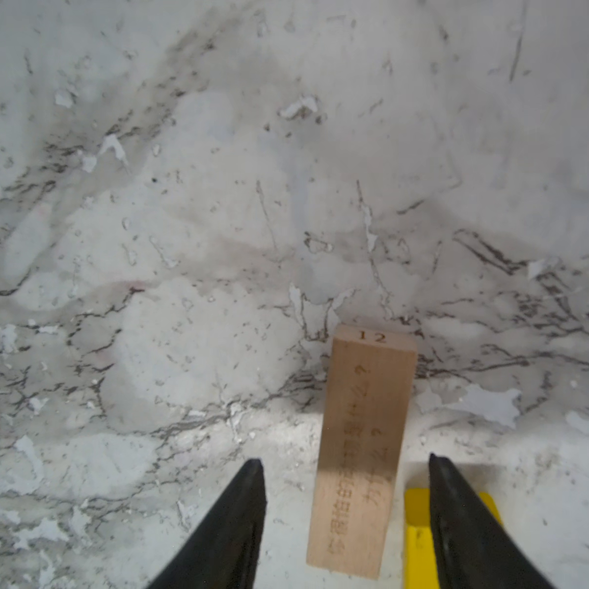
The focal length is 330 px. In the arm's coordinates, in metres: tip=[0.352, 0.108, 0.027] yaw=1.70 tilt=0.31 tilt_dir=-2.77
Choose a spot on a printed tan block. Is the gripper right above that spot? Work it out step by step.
Printed tan block: at (362, 449)
Where the gripper would land: (341, 465)
Offset right in the image: about 0.007 m
Offset up in the image: about 0.006 m
Image right, in the arm's axes = (cos(yaw), sin(yaw)) = (cos(1.70), sin(1.70)) = (-0.129, 0.992)
Image up, in the arm's axes = (-sin(yaw), cos(yaw)) = (-0.992, -0.129)
Move = offset right * image right + offset up * image up = 0.007 * (-0.129, 0.992) + 0.006 * (-0.992, -0.129) = (-0.007, 0.006) m
New position = tip + move = (0.352, 0.108) + (-0.007, 0.006) = (0.345, 0.114) m
Distance to move = sqrt((-0.007)^2 + 0.006^2) = 0.009 m
Lined up (within 0.02 m)? 0.009 < 0.02, so yes
